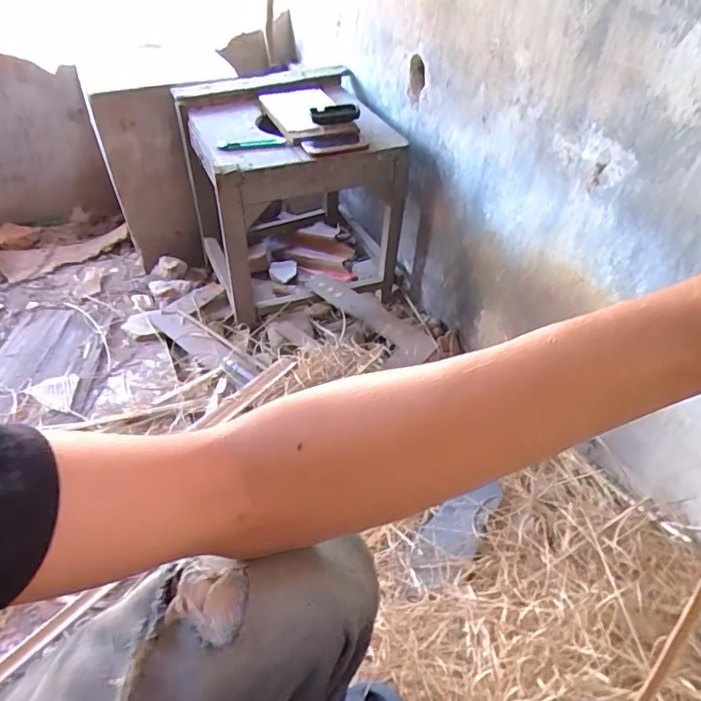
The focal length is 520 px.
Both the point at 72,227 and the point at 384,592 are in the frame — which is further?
the point at 72,227

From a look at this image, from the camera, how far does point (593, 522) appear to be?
870 mm

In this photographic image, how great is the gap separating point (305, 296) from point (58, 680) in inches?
42.70

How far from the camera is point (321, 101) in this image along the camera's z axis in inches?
54.00

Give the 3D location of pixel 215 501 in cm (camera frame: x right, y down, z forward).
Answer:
(-6.9, 7.8, 26.7)

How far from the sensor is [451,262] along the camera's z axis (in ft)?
4.020

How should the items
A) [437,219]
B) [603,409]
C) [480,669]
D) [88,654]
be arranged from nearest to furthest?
[603,409], [88,654], [480,669], [437,219]

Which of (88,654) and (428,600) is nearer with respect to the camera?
(88,654)

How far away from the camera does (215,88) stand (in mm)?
1280

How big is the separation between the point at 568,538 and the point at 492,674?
0.264m

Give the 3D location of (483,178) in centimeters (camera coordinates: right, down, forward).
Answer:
(26.2, -33.8, 101.8)

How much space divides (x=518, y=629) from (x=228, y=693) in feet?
1.825

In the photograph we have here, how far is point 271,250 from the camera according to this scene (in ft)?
4.996

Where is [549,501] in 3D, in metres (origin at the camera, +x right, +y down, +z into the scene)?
(0.348, 0.263, 0.904)

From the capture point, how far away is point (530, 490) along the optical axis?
92.8 cm

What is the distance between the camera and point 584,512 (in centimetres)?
88.6

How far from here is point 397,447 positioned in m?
0.255

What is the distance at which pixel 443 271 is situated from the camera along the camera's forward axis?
126.2cm

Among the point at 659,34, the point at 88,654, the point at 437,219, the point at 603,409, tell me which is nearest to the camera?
the point at 603,409

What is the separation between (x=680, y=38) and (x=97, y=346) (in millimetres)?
1241

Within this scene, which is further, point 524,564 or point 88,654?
point 524,564

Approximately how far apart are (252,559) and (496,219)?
874mm

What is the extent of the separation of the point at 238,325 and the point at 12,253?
77.9 centimetres
